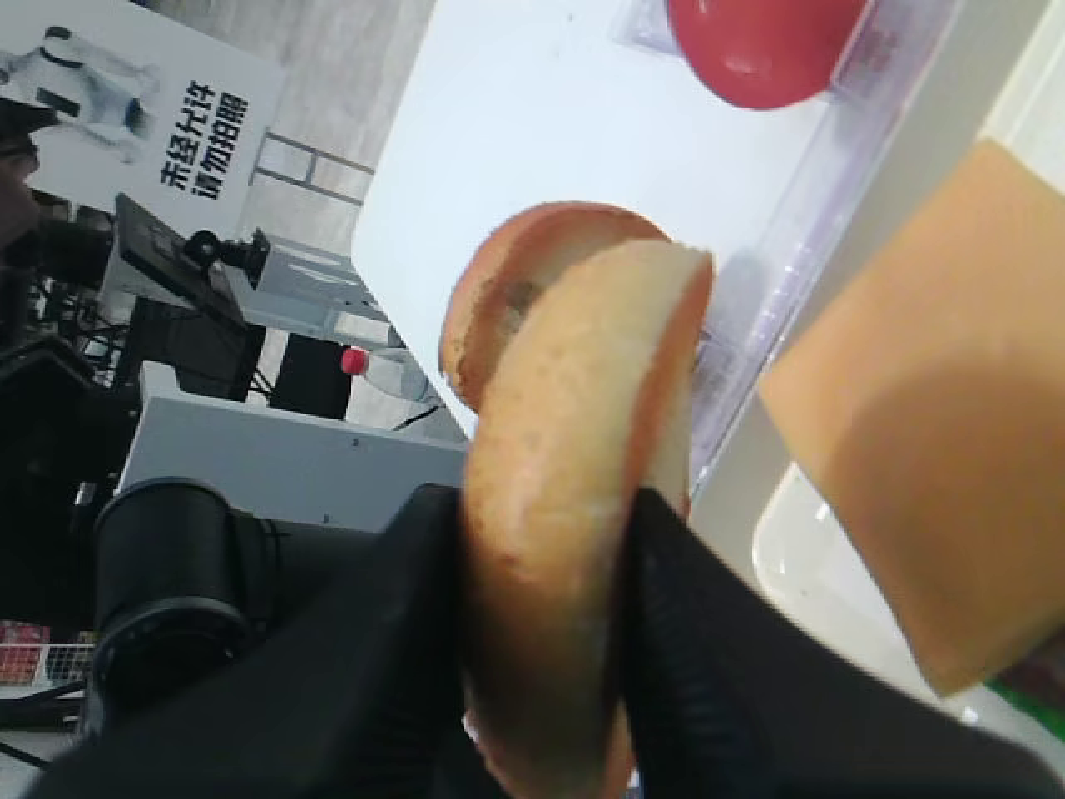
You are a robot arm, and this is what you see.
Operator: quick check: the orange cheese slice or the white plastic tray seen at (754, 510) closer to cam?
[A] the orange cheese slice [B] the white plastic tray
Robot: A
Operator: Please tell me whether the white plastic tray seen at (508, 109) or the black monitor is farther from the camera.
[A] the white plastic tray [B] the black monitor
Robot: B
